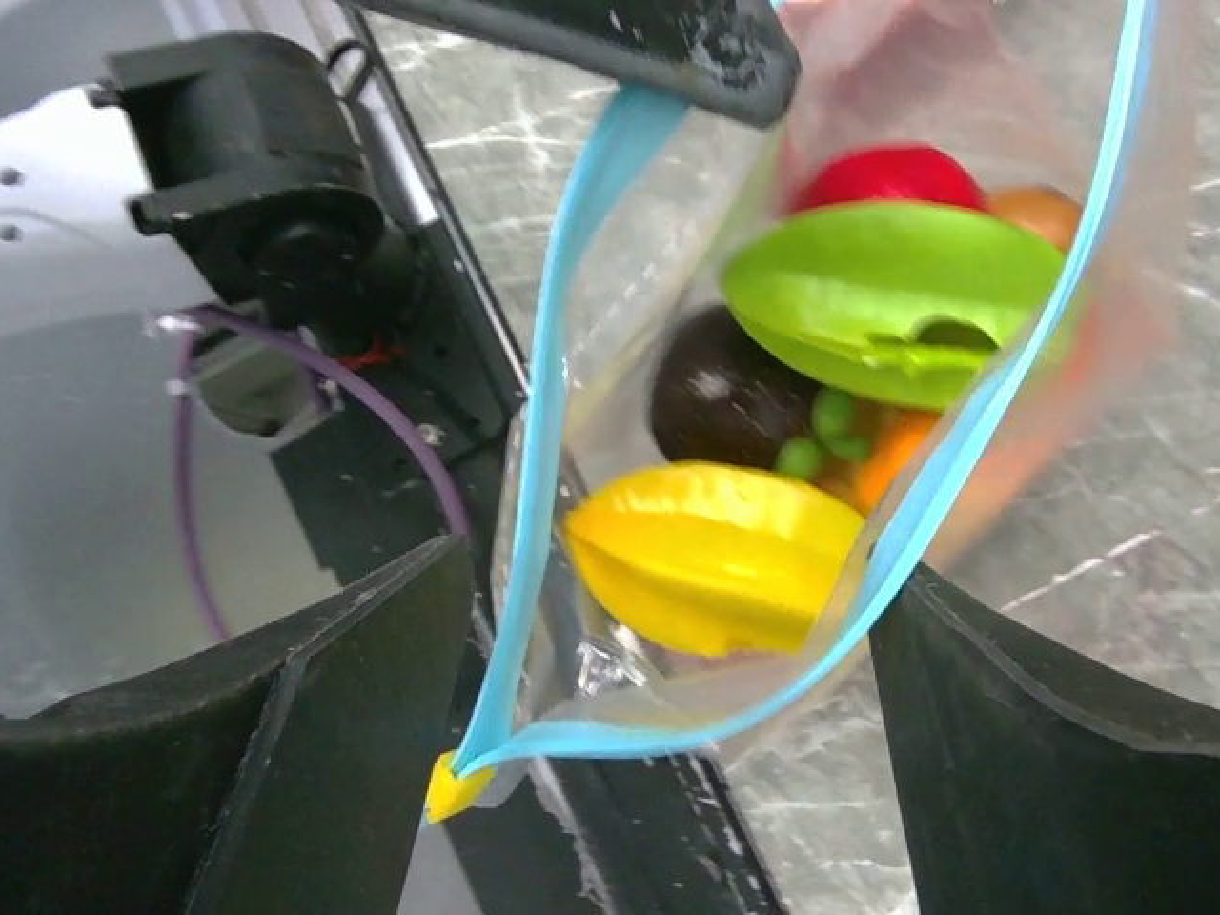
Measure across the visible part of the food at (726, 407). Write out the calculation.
Physical size ≈ 5.1 cm
Edges: (663, 356), (780, 451)
Apparent size = √((780 - 663)² + (451 - 356)²) = 151 px
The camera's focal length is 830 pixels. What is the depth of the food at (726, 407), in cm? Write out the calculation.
Depth = focal length × physical size / apparent size = 830 × 5.1 / 151 = 28.0 cm
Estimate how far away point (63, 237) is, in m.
0.260
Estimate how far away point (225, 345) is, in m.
0.412
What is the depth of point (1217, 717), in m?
0.075
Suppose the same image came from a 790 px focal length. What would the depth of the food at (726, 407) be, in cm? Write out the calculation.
Depth = focal length × physical size / apparent size = 790 × 5.1 / 151 = 26.7 cm
